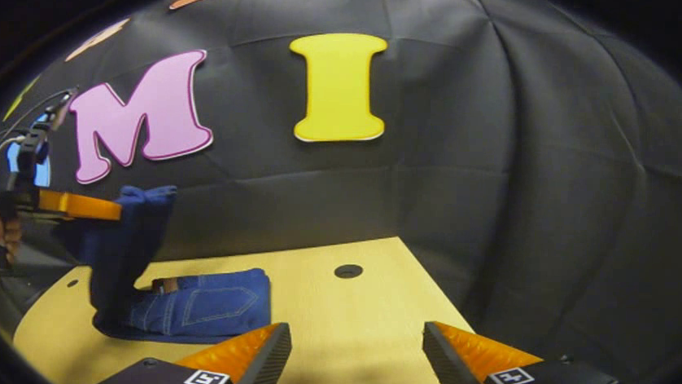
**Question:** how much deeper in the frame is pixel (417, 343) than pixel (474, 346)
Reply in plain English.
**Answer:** The gap is 14.2 centimetres.

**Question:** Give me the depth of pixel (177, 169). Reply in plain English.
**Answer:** 40.5 centimetres, roughly.

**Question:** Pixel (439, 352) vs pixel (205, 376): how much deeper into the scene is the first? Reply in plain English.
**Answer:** Something like 3.7 centimetres.

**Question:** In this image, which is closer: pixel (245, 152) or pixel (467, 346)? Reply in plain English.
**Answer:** It's pixel (467, 346).

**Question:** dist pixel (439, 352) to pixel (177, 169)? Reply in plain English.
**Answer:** I get 51.6 centimetres.

